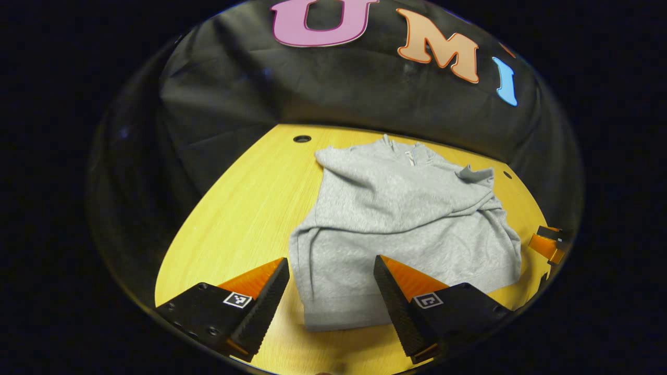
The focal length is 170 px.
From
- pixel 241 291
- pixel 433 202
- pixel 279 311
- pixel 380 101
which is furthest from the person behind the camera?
pixel 380 101

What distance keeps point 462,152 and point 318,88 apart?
583 mm

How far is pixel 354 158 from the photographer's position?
12.31 inches

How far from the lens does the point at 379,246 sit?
20.7 cm

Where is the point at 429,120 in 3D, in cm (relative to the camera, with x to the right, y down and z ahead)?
(32.6, -27.3, 45.5)

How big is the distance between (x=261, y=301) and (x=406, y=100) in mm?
599

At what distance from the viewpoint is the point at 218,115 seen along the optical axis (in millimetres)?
418

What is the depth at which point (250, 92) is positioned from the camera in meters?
0.406

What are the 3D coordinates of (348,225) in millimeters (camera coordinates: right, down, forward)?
(21, 55, 225)

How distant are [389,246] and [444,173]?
0.878ft

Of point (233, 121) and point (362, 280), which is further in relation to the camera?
point (233, 121)

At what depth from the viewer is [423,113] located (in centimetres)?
44.3

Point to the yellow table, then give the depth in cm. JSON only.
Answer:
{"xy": [244, 208], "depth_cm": 25.8}

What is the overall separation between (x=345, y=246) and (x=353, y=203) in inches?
3.23

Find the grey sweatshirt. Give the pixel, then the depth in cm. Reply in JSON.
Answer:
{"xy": [406, 219], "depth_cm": 22.0}

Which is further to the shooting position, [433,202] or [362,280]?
[433,202]

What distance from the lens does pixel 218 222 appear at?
0.753 feet

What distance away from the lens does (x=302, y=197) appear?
0.285 m

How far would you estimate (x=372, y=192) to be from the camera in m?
0.246
